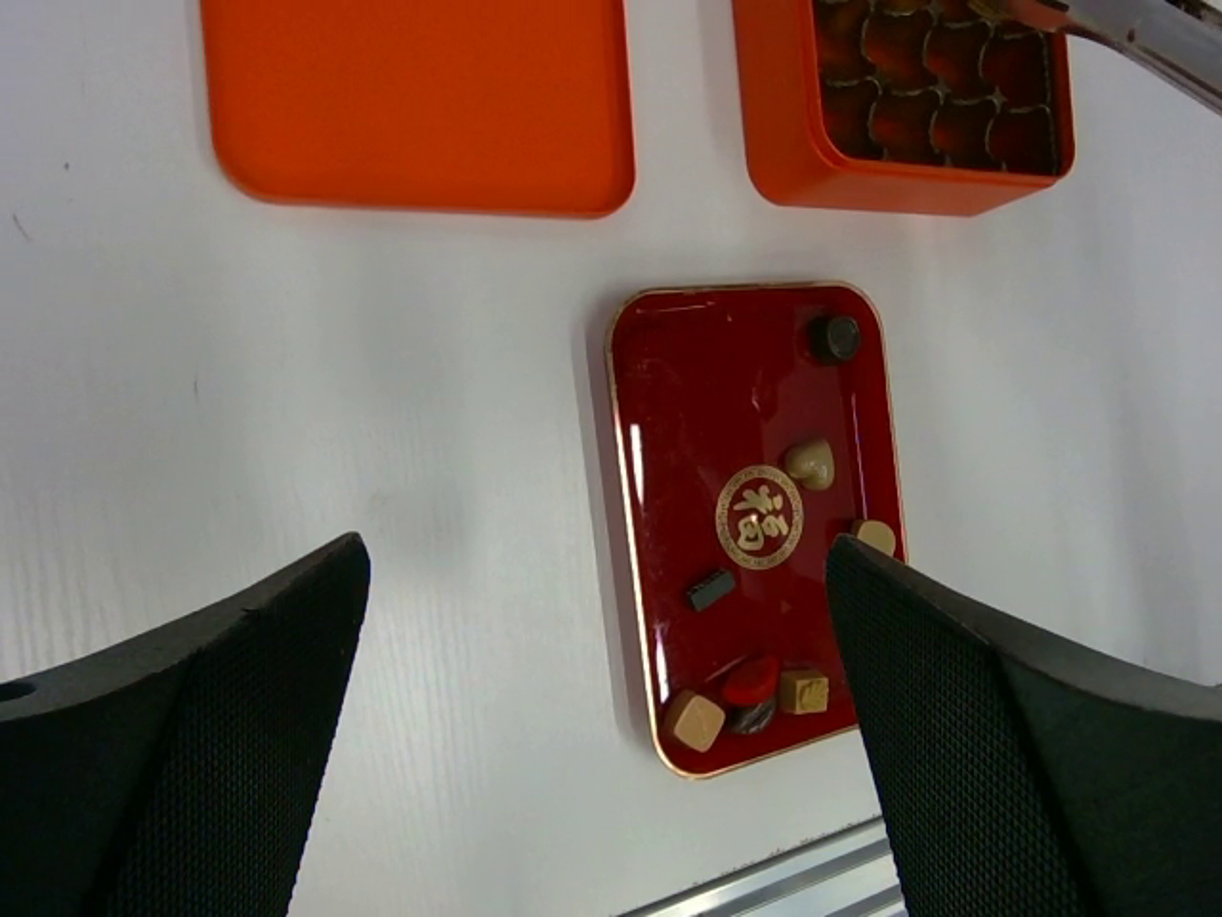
length of the dark red tray at [718, 386]: 24.0 cm
the tan square at [804, 686] distance to camera: 39.3 cm
